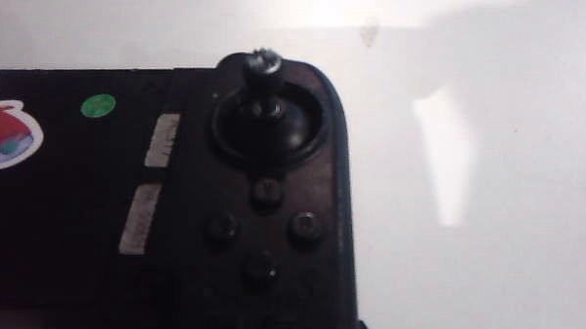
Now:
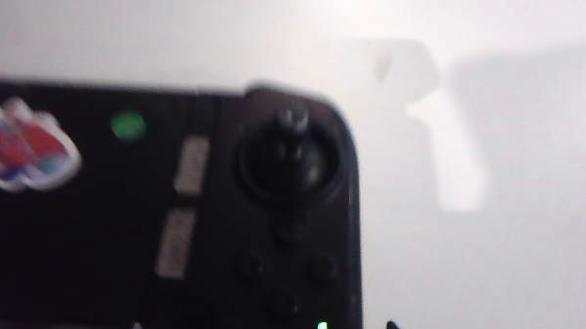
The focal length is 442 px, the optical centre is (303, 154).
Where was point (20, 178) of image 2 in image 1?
out of view
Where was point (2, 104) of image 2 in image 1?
out of view
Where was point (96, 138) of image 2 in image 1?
[63, 119]
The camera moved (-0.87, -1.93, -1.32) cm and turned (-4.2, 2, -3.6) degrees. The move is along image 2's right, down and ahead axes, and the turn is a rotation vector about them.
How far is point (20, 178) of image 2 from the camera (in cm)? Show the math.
Match in image 1: out of view, so can't triangulate
Depth ≈ 13.3 cm
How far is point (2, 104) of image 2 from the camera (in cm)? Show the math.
Match in image 1: out of view, so can't triangulate
Depth ≈ 14.6 cm
